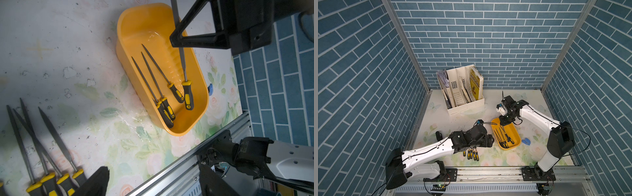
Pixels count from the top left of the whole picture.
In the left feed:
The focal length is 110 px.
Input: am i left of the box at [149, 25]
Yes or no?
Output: No.
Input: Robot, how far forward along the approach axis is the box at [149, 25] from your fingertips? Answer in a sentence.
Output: The box at [149, 25] lies ahead of the gripper tips, along the gripper axis, by 24.2 cm.
